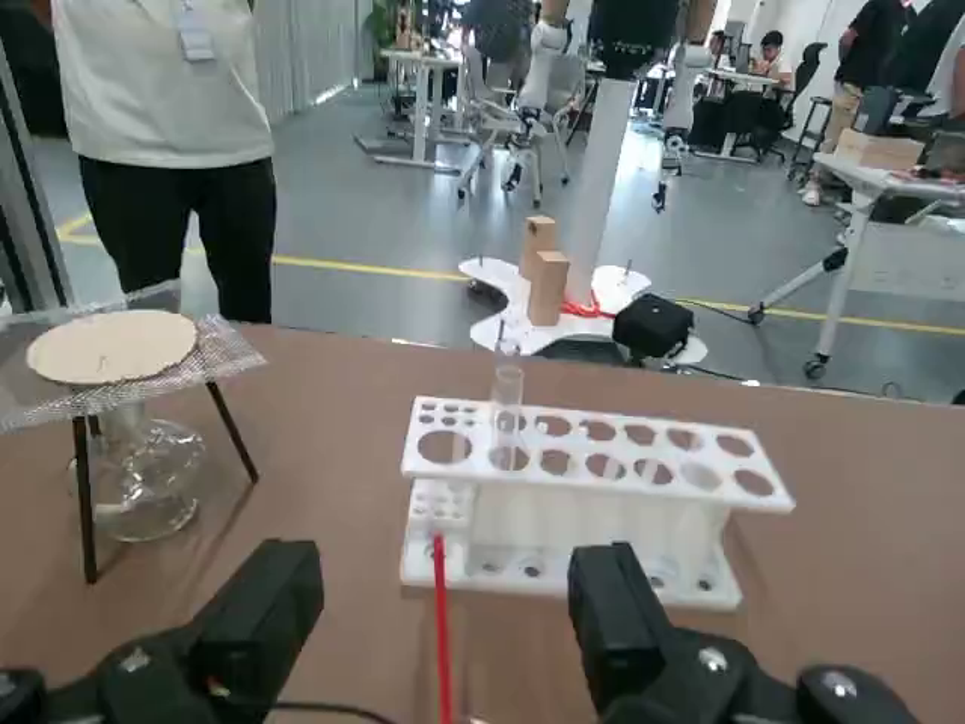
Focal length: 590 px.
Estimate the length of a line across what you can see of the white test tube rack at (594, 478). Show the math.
Actual size ~ 21.2 cm
Edge pixels: (412, 490), (728, 516)
Size in the image = sqrt((728 - 412)**2 + (516 - 490)**2) = 317 px
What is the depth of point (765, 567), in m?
0.41
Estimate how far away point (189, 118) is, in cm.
114.3
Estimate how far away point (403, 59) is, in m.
3.89
